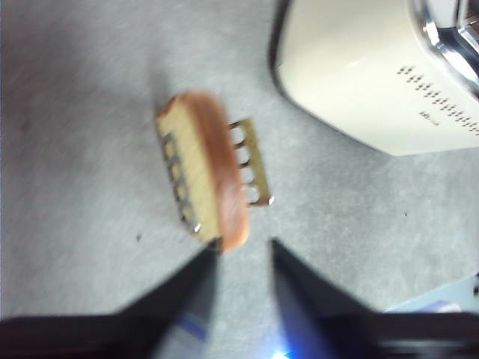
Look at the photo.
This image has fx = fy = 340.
**Please state the horizontal and vertical adjustment that aligns the gripper's axis with the toaster. I need it in metres. A rough figure will do. Reply in plain English.**
The alignment correction needed for the toaster in the tool frame is 0.10 m right and 0.05 m up.

**Please state the horizontal and vertical adjustment that aligns the gripper's axis with the bread. I need it in metres. A rough figure will do. Reply in plain English.**
The alignment correction needed for the bread in the tool frame is 0.03 m left and 0.00 m up.

**please estimate depth for the bread
I need it in metres. A rough figure will do. Reply in plain English.**
From the lens, the bread is about 0.22 m away.

**Measured only along the gripper's pointing direction, how far away from the fingertips is the toaster, in metres? A rough figure will do. Reply in plain English.**
Only counting the approach direction, the toaster is forward of the fingertip plane by 0.20 m.

